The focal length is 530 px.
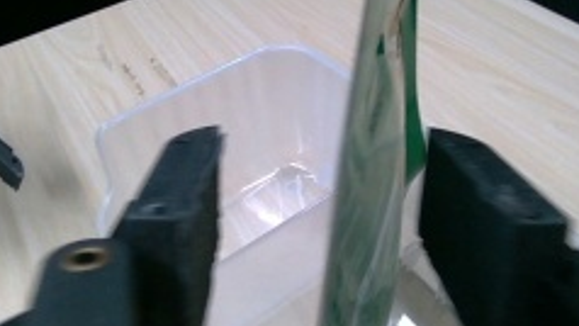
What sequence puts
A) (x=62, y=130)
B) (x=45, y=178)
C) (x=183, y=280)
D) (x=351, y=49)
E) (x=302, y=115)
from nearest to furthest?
(x=183, y=280)
(x=302, y=115)
(x=45, y=178)
(x=62, y=130)
(x=351, y=49)

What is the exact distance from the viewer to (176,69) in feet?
1.459

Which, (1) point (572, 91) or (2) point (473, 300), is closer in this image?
(2) point (473, 300)

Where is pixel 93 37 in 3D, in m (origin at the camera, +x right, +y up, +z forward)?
(-0.187, 0.119, 0.489)

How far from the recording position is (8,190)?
0.364 m

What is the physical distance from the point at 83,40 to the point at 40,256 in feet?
0.792

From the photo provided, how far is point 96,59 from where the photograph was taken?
1.522 ft

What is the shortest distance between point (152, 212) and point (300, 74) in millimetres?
247

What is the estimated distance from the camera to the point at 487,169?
3.35 inches

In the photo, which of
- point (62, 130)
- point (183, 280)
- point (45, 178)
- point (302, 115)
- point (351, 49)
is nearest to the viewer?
point (183, 280)

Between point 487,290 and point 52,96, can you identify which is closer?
point 487,290

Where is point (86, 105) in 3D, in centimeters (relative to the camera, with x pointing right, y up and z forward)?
(-16.5, 4.6, 42.0)

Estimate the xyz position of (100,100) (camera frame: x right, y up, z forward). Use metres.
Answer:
(-0.154, 0.051, 0.423)

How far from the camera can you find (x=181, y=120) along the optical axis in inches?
11.48

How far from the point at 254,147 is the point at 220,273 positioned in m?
0.109

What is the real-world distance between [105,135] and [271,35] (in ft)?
0.777

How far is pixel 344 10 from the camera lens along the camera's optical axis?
1.592 ft

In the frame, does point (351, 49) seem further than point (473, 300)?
Yes

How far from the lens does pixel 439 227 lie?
0.094m

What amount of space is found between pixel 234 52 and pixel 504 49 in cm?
22.3

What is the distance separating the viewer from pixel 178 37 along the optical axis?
0.477 m

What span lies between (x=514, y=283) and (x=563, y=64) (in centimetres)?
39.2

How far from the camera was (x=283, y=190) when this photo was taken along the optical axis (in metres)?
0.345
